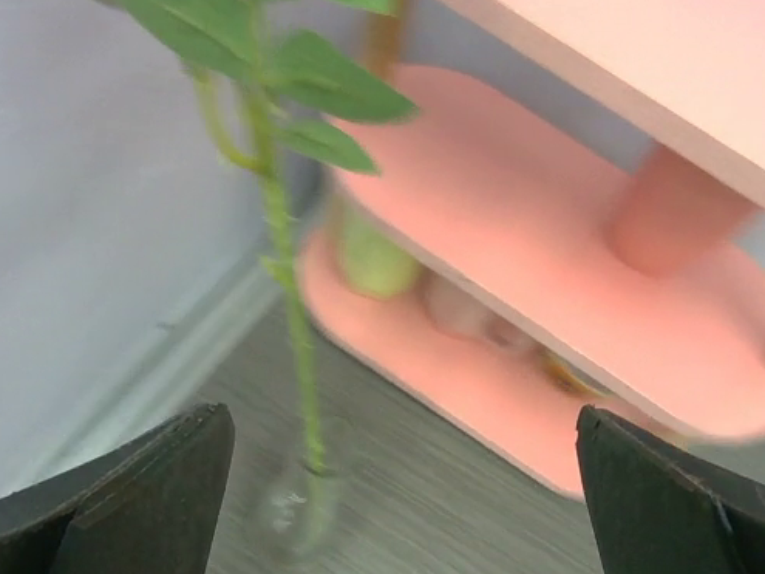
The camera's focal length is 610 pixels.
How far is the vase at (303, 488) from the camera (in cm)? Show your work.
Physical size ≈ 5.9 cm
Edge pixels: (272, 479), (342, 499)
Size in pixels = √((342 − 272)² + (499 − 479)²) = 73 px
Depth = focal length × physical size / size in pixels = 610 × 5.9 / 73 = 49.3 cm
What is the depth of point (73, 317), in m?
0.419
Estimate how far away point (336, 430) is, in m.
0.528
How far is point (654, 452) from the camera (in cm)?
10.9
